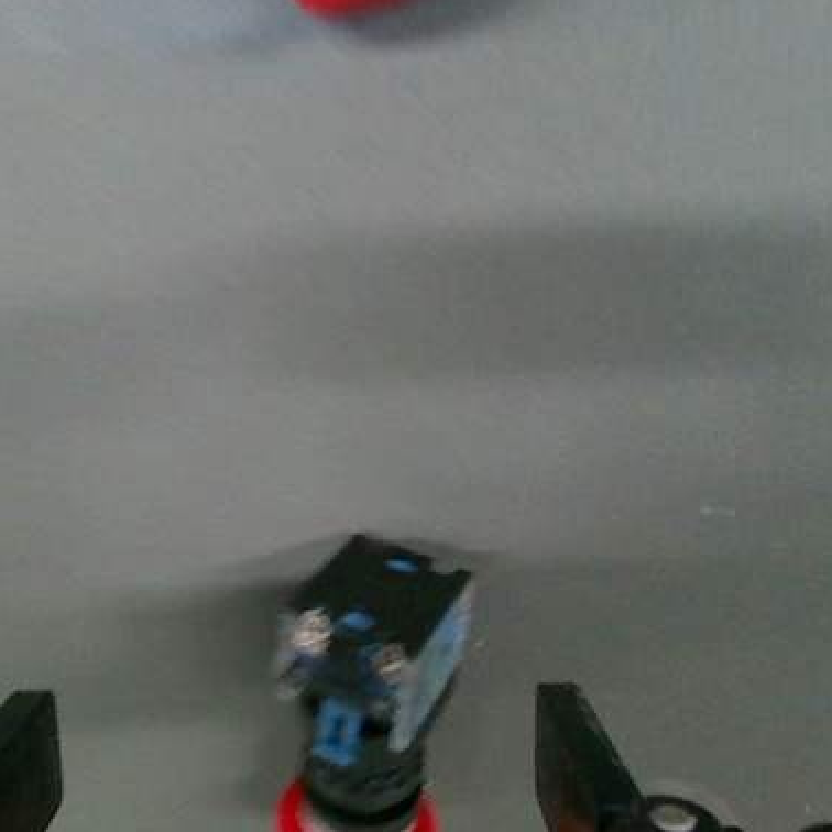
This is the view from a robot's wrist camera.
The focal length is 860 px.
From the tips of the fingers, how far is it to the red button seen at (375, 659)? Reply in plain English. It measures 2.2 cm.
